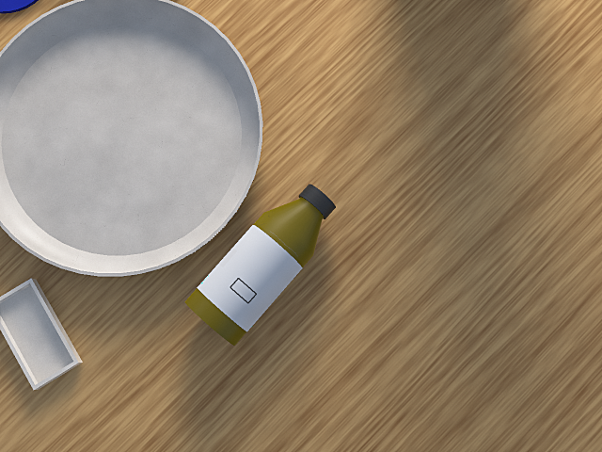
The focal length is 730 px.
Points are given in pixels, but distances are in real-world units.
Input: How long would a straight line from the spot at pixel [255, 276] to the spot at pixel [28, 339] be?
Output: About 206 mm
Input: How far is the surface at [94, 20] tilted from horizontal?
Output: About 30 degrees
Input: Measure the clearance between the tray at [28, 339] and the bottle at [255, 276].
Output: About 103 mm
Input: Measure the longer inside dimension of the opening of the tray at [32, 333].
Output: About 76 mm
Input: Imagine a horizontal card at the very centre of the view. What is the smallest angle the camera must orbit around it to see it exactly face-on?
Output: About 9 degrees
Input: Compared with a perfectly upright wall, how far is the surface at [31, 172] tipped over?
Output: About 90 degrees
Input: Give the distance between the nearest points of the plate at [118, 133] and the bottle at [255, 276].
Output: About 18 mm
